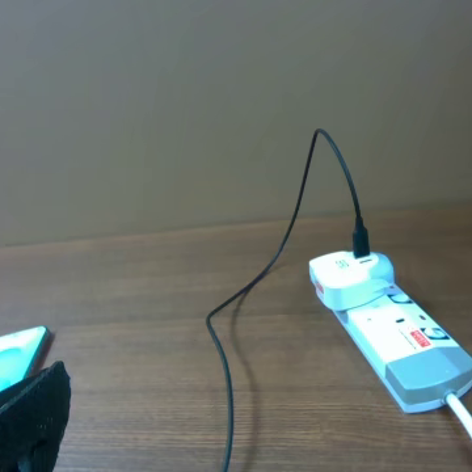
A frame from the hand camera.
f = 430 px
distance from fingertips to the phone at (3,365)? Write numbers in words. Forty-one centimetres.
